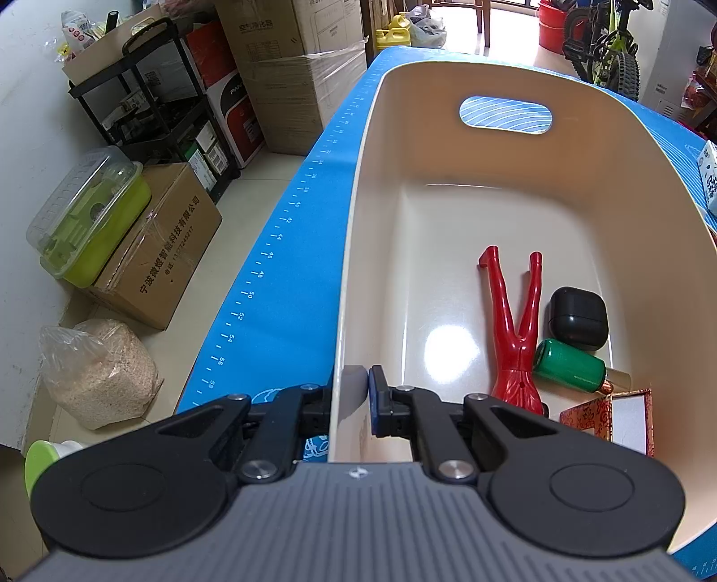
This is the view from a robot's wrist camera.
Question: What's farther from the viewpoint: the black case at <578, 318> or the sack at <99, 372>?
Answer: The sack

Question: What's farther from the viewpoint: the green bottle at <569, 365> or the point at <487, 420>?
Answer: The green bottle at <569, 365>

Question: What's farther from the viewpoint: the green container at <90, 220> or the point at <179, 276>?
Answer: The point at <179, 276>

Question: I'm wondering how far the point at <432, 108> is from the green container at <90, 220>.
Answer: About 73.2 cm

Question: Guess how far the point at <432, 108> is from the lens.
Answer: About 23.2 cm

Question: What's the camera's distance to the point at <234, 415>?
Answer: About 7.5 cm

